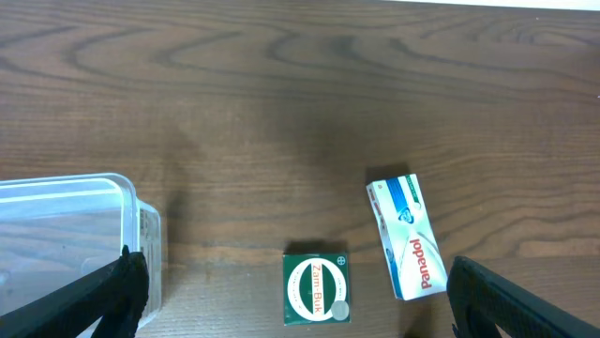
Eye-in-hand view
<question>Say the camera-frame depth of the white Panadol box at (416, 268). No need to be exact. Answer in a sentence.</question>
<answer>It's roughly 29 centimetres from the lens.</answer>
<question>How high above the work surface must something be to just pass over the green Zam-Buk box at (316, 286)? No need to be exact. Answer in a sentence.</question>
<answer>It reaches 3 centimetres.</answer>
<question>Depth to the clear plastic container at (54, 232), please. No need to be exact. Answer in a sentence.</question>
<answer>I'd estimate 30 centimetres.</answer>
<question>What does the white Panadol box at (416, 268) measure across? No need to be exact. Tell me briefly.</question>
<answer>About 5 centimetres, judging by the image.</answer>
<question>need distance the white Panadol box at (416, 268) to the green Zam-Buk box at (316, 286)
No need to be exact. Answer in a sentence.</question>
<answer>I'd say 10 centimetres.</answer>
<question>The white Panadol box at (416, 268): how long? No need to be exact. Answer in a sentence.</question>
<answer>That's around 12 centimetres.</answer>
